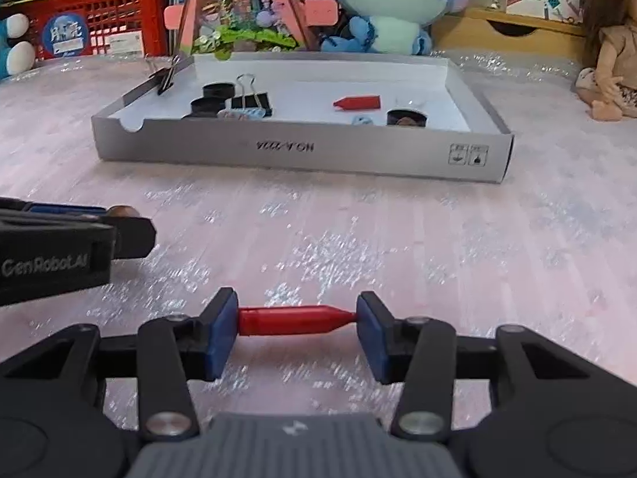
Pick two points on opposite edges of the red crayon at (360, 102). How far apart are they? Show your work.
True size: about 4.5 cm
Opposite edges: (333, 104), (380, 102)
Size in pixels = sqrt((380 - 333)^2 + (104 - 102)^2) = 47 px
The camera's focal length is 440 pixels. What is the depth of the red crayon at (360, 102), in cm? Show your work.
Distance from the camera = focal length * true size / size in pixels = 440 * 4.5 / 47 = 42.1 cm
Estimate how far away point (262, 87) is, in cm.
45.8
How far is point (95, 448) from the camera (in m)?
0.047
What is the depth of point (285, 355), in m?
0.162
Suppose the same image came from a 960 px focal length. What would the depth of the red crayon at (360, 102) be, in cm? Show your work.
Distance from the camera = focal length * true size / size in pixels = 960 * 4.5 / 47 = 91.9 cm
